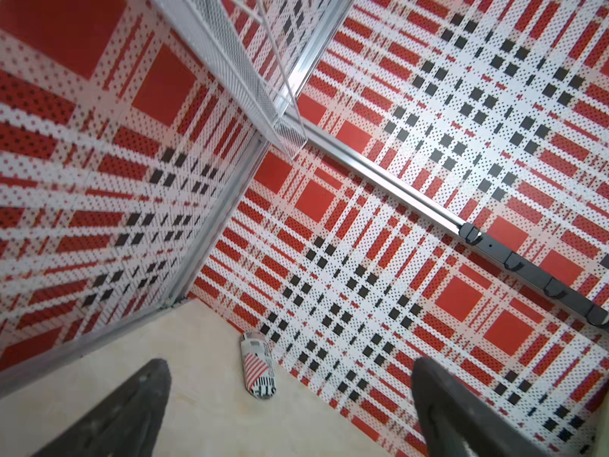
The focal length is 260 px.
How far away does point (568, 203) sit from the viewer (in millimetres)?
529

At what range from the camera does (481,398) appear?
575 mm

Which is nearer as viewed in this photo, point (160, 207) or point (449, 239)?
point (160, 207)

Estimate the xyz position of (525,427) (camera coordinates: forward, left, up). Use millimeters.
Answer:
(568, -458, -389)

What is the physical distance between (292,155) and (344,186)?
5.40 inches

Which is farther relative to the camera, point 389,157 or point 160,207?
point 389,157

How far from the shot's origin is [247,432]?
38.2 centimetres

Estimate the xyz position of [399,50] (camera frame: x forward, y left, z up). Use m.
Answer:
(0.553, -0.197, 0.351)

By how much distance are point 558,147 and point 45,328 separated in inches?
35.40

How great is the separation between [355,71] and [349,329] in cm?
53.6

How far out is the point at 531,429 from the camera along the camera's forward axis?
566 mm

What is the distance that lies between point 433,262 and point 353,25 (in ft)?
1.665

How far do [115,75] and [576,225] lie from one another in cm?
77.3

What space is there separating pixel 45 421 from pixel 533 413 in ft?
2.689

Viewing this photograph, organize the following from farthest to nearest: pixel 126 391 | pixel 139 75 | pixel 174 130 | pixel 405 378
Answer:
pixel 405 378
pixel 174 130
pixel 139 75
pixel 126 391

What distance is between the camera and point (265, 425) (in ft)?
1.358

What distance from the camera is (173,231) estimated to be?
47.7 cm

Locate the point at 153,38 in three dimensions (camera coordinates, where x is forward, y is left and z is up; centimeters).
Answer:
(24.1, 14.9, 17.5)

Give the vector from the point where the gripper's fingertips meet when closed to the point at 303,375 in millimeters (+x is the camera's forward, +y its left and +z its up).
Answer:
(512, -2, -274)

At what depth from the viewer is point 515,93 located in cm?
53.2

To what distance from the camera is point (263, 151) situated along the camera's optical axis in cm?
57.3

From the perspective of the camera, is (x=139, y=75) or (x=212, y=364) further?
(x=212, y=364)

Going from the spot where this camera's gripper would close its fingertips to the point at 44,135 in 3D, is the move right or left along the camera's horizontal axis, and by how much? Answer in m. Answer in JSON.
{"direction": "left", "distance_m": 0.213}

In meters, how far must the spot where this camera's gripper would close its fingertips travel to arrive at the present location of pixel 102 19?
0.279

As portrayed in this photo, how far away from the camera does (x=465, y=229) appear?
0.522m

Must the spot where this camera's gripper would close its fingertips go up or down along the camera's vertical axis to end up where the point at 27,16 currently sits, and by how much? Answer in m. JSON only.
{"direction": "up", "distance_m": 0.181}

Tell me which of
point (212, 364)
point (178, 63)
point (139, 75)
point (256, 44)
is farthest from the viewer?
point (212, 364)
